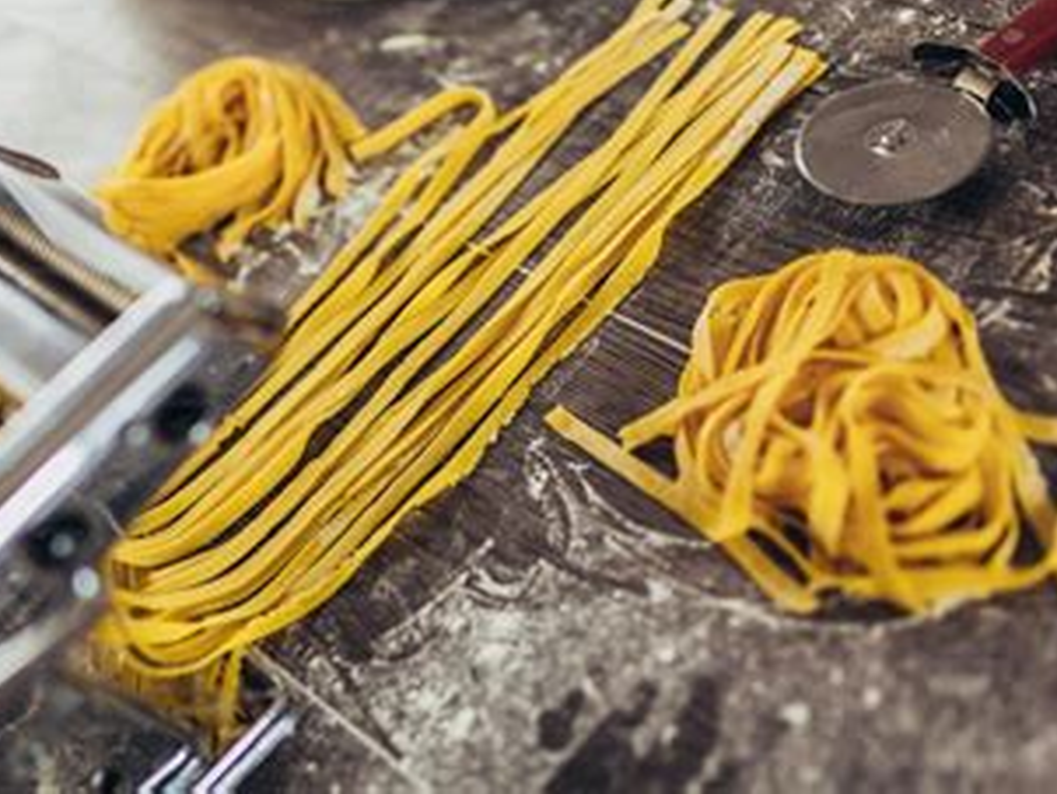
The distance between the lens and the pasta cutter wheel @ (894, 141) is 859 mm.
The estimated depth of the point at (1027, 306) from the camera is 798 mm.
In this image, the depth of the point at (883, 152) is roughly 858 mm.
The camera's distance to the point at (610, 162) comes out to 910 mm.
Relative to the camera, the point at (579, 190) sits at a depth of 903 mm.
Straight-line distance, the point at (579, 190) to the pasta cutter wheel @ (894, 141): 115 mm.
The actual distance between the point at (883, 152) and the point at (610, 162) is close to 103 mm.
